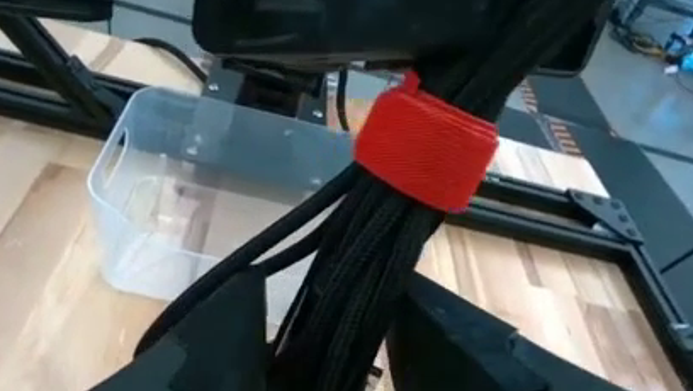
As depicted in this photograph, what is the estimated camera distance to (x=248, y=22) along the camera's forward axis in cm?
13.1

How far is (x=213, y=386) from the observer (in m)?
0.060

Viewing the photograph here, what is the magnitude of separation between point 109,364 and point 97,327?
2.8 cm

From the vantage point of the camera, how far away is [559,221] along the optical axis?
56.2 centimetres

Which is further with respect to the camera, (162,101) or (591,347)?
(591,347)

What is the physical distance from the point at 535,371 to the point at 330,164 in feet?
1.330

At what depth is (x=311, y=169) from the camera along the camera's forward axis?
1.554 feet

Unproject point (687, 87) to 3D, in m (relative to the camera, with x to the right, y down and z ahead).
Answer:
(2.141, -0.686, 3.762)

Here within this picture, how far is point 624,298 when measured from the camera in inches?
20.50

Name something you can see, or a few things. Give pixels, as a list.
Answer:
- black-and-red cable (393, 247)

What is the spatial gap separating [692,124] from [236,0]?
3.758m

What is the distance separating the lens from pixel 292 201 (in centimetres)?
47.3

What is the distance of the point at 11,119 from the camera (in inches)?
17.10

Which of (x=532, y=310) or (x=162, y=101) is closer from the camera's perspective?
(x=162, y=101)

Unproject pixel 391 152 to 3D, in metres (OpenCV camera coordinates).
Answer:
(0.007, -0.007, 0.088)

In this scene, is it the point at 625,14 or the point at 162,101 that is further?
the point at 625,14

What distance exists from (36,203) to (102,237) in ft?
0.334

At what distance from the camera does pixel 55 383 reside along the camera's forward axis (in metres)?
0.294
